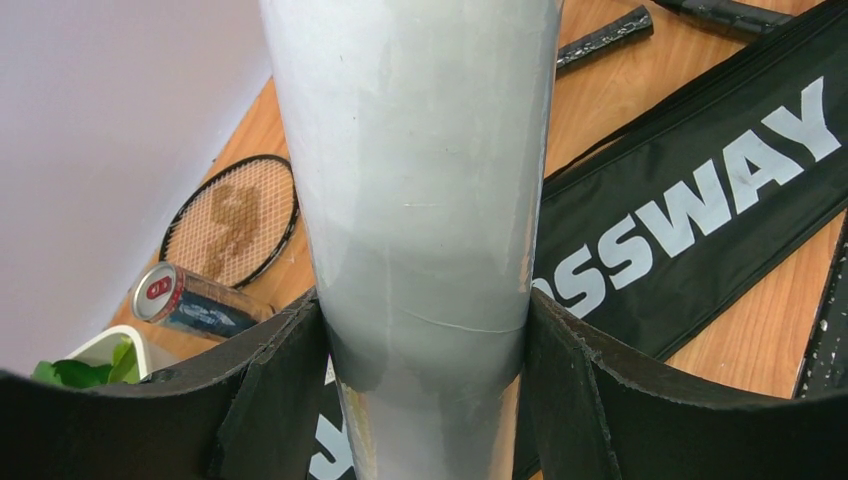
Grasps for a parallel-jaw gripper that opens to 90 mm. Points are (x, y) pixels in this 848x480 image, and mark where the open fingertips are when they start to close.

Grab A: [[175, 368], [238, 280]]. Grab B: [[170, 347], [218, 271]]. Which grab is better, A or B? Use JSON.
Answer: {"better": "B", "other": "misses"}

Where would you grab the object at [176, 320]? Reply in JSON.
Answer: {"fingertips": [[166, 340], [200, 261]]}

